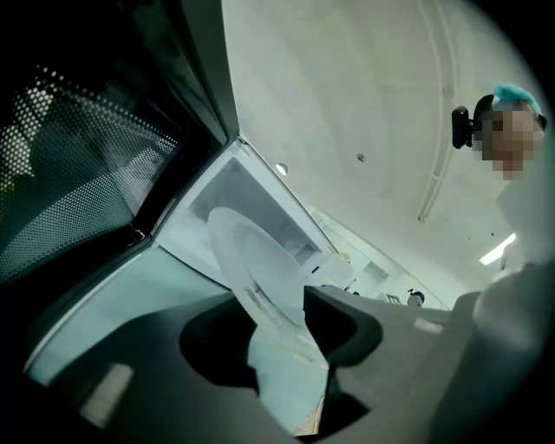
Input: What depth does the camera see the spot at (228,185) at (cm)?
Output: 41.7 centimetres
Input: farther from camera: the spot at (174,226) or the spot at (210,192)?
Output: The spot at (210,192)
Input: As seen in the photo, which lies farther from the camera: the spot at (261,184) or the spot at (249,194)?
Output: The spot at (249,194)
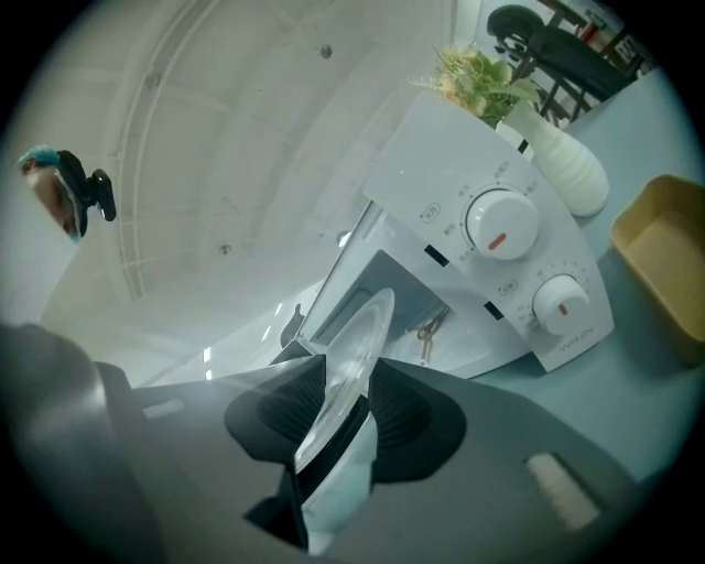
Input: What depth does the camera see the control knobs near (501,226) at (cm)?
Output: 6.8 centimetres
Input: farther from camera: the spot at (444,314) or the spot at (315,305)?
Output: The spot at (444,314)
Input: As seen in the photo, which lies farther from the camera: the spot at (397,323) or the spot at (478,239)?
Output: The spot at (397,323)
